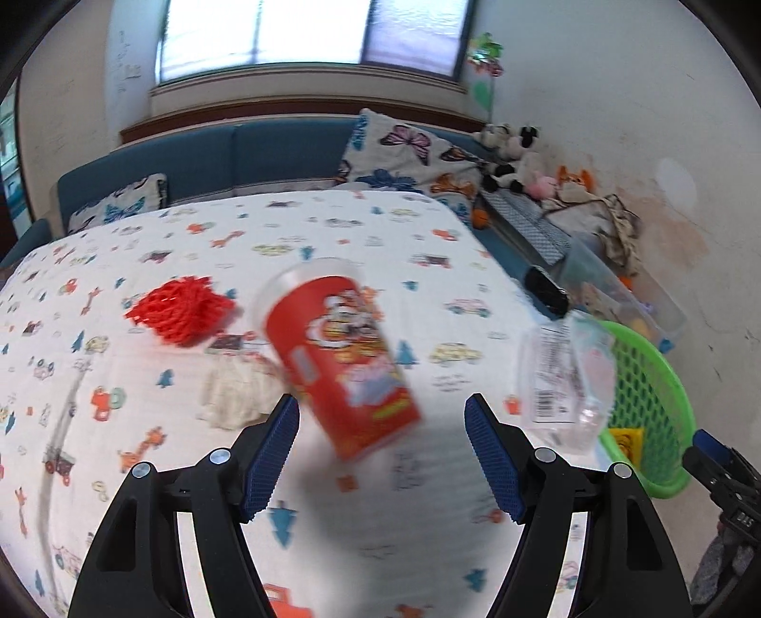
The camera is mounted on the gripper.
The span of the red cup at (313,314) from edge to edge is 6.2 cm.
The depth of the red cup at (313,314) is 16.9 cm.
